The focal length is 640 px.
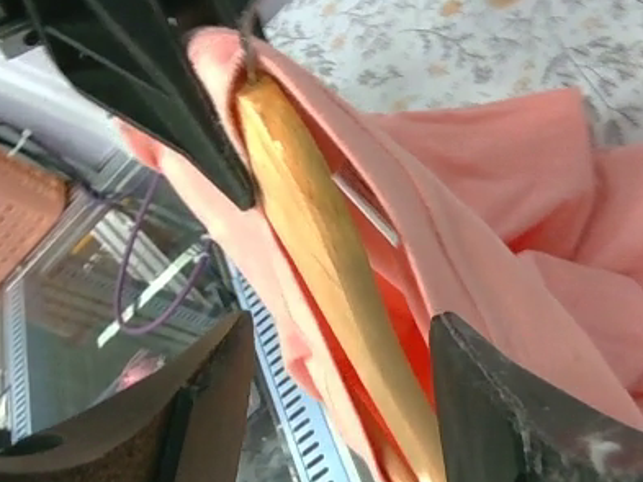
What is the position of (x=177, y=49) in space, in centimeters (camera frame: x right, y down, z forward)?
(-3.8, -5.1, 17.2)

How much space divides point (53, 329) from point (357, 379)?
28.24 inches

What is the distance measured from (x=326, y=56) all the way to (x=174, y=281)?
29.0cm

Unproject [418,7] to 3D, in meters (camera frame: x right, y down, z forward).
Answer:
(0.093, -0.226, 0.614)

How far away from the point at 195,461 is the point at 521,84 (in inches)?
18.59

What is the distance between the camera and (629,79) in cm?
44.6

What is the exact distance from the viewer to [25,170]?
0.855 metres

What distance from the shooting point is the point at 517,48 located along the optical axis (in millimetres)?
519

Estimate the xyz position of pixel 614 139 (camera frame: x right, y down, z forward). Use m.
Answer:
(0.204, -0.071, 0.436)

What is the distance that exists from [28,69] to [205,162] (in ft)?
1.148

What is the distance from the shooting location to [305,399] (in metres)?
0.519

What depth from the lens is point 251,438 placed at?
53.9cm

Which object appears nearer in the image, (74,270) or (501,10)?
(501,10)

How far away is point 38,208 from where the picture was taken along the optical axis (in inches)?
34.85

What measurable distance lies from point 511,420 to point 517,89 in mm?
463

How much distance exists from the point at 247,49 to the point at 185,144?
0.037 metres

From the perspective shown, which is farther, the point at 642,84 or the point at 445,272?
the point at 642,84

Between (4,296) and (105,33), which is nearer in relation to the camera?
(105,33)

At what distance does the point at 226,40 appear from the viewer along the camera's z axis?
17.8 cm

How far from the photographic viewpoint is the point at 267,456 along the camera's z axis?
522 millimetres

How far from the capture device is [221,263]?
2.146 ft

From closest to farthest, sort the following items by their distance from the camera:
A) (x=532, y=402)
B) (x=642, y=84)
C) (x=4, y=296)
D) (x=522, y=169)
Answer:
1. (x=532, y=402)
2. (x=522, y=169)
3. (x=642, y=84)
4. (x=4, y=296)

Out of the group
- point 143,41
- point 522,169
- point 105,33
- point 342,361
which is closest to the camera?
point 143,41
